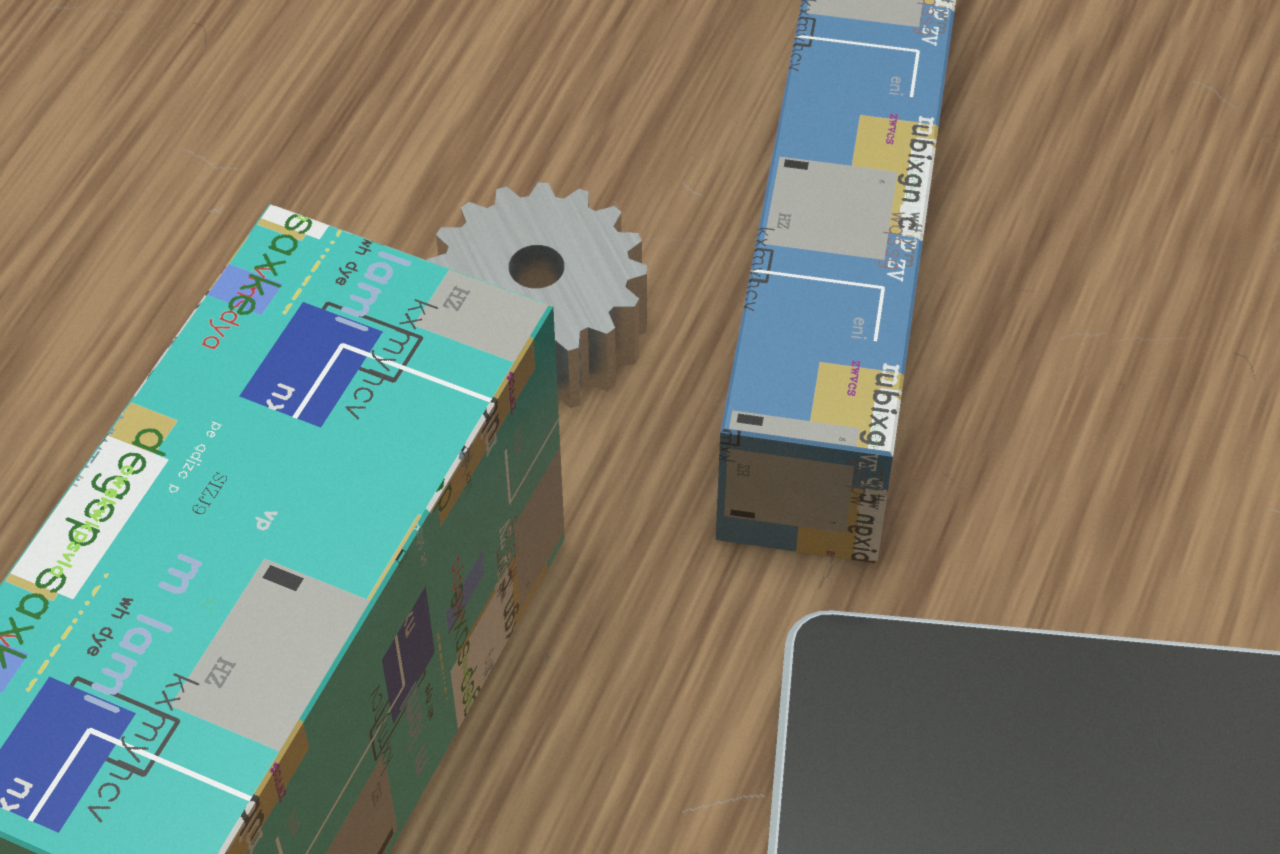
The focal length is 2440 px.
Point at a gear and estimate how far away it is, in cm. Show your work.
Location: (560, 274)
Edges: (494, 205), (638, 356)
Apparent span = sqrt((638 - 494)**2 + (356 - 205)**2) = 209 px
Real span ~ 5.3 cm
Depth = focal length * real span / apparent span = 2440 * 5.3 / 209 = 61.9 cm
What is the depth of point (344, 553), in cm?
47.6
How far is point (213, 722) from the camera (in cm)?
45.5
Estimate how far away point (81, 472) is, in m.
0.487
